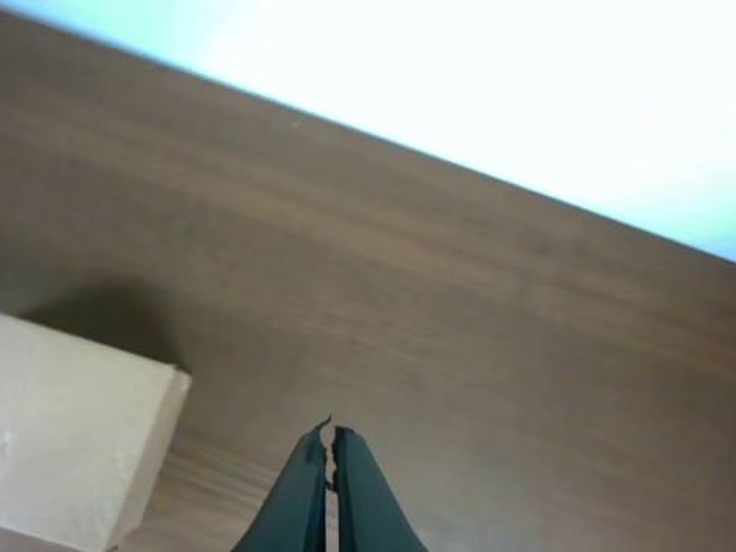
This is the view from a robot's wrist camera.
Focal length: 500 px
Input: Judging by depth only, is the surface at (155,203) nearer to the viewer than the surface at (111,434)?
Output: no
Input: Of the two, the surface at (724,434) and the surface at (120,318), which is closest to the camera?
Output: the surface at (120,318)
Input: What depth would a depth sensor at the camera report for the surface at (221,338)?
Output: about 48.0 cm
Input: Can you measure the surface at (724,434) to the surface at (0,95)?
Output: about 86.0 cm
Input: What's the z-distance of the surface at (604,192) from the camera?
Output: about 57.7 cm
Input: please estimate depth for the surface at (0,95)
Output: about 50.9 cm
